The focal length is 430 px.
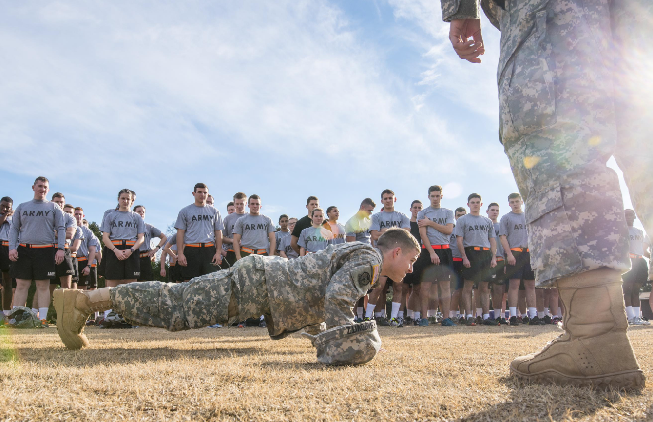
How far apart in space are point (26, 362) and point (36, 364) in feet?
0.31

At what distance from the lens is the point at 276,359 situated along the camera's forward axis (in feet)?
7.93

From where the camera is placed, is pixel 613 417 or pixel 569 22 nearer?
pixel 613 417

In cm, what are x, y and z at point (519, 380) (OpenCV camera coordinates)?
(73, 64, 163)

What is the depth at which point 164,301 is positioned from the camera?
111 inches

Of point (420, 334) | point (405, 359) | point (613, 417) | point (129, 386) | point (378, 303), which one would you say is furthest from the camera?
point (378, 303)

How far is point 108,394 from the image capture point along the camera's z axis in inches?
54.7

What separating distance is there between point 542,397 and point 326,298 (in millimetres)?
1287

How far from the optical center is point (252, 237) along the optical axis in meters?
7.34

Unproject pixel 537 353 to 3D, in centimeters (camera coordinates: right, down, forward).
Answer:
(82, 55, 167)

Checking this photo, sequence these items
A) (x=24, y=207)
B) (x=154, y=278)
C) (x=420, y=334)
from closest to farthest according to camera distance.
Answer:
(x=420, y=334), (x=24, y=207), (x=154, y=278)

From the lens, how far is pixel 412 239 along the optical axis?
9.80 ft

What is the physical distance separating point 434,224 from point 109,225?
18.1 feet

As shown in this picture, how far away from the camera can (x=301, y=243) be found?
706 centimetres

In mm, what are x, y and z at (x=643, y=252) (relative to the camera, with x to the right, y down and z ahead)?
(6446, 846, 8727)

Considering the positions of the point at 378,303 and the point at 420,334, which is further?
the point at 378,303

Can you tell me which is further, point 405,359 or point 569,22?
point 405,359

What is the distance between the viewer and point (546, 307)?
8.53 metres

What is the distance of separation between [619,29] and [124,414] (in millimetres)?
2160

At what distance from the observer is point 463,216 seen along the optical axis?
816 cm

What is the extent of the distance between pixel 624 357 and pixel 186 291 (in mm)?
2375

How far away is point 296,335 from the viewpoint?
4508mm

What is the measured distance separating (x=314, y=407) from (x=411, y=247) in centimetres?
184
